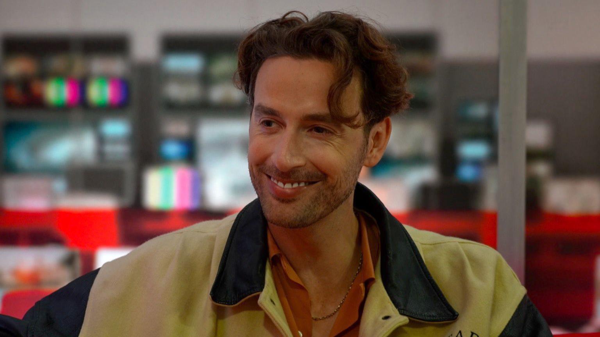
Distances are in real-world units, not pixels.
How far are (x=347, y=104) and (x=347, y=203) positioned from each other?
282 mm

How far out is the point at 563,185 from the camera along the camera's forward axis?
3059mm

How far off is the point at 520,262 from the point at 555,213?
53 centimetres

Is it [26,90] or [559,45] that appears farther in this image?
[26,90]

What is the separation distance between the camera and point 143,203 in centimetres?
355

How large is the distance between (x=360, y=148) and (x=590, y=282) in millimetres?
1912

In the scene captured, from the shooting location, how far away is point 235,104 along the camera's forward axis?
11.3ft

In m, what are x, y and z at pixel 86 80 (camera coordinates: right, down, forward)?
(-1.21, -0.50, 3.52)

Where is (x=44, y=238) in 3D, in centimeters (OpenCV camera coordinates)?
(-146, 40, 356)

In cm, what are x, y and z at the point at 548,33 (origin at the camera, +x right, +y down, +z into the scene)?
(109, -59, 273)

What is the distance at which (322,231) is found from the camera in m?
1.64

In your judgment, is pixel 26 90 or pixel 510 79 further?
pixel 26 90

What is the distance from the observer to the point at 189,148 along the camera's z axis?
350 cm

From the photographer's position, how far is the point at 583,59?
2846 mm

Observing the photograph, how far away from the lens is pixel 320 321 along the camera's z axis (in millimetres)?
1631

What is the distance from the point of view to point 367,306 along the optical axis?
5.15ft

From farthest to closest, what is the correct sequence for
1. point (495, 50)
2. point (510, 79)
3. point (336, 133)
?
point (495, 50), point (510, 79), point (336, 133)

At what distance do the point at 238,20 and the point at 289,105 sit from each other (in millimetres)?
2022

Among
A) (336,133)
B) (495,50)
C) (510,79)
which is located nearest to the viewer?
(336,133)

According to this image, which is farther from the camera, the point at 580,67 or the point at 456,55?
the point at 456,55

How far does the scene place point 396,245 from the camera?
5.48 feet

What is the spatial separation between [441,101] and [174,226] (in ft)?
5.53

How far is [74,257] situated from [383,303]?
2450 mm
